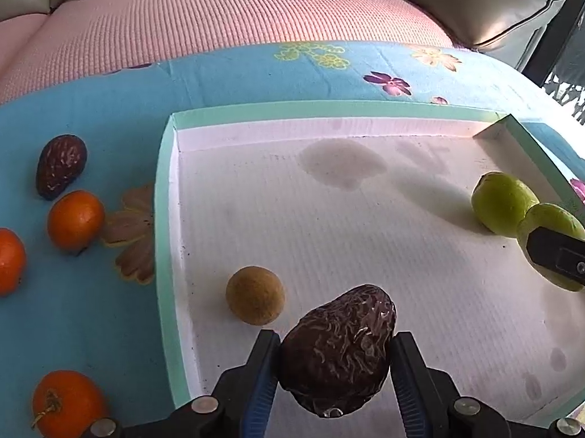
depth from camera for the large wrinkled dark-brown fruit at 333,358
10.2 cm.
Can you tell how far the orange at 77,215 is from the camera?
14.8 cm.
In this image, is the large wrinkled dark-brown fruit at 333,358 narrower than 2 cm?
No.
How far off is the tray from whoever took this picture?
21.3 cm.
